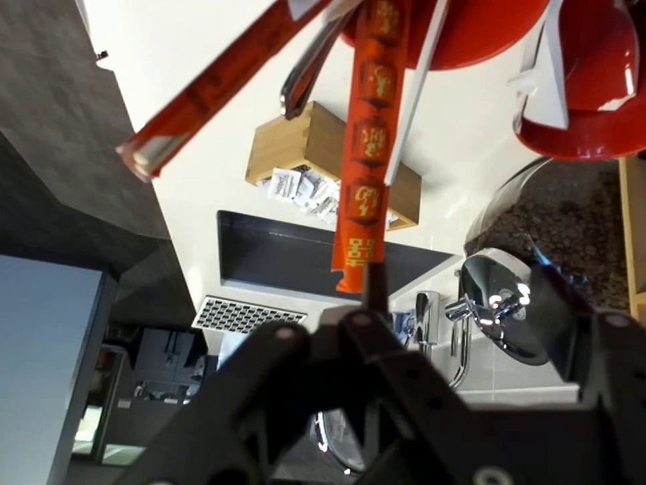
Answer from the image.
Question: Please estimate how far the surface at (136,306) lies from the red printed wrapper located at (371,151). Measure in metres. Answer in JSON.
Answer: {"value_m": 6.53}

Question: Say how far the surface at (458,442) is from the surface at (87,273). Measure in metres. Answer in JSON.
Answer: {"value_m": 4.93}

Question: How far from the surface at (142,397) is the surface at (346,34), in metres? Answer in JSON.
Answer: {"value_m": 7.05}

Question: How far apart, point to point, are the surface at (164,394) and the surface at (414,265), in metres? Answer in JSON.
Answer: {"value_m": 6.33}

